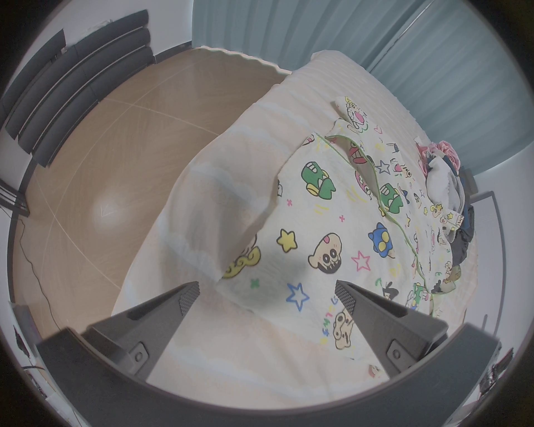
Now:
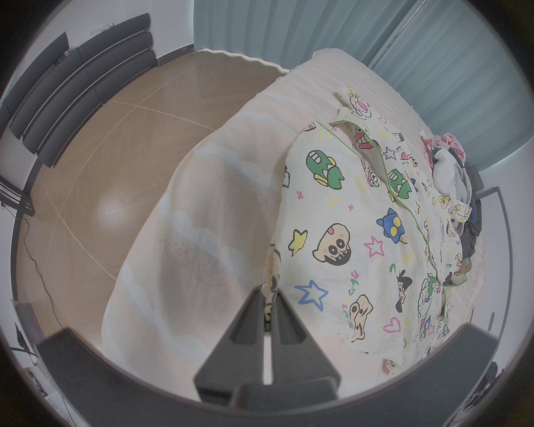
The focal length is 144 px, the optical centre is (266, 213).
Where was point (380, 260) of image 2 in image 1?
[366, 274]
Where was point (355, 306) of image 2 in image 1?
[341, 316]
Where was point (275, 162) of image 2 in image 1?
[268, 184]
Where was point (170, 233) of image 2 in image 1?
[169, 255]
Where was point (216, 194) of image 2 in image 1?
[211, 217]
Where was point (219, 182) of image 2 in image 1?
[215, 204]
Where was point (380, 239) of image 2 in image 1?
[367, 254]
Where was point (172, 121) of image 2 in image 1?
[168, 121]
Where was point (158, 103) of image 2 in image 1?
[154, 102]
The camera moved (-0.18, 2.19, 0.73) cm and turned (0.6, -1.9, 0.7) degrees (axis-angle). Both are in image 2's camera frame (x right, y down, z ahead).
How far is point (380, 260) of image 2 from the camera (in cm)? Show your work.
Same point in image 1: (366, 274)
Lens distortion: too large to triangulate
Estimated depth ≈ 12.5 cm
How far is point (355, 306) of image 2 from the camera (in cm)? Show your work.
Same point in image 1: (341, 316)
Lens distortion: too large to triangulate
Estimated depth ≈ 10.2 cm
